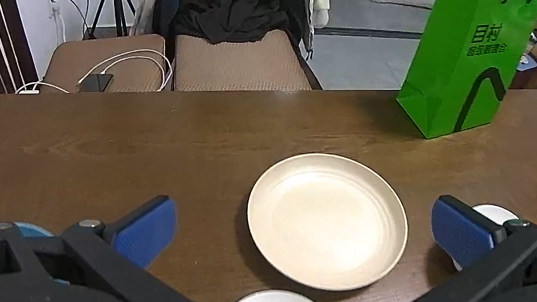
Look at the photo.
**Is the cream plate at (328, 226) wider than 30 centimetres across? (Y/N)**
N

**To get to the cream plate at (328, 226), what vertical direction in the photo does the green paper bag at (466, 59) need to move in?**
down

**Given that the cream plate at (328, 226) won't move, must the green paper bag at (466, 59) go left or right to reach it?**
left

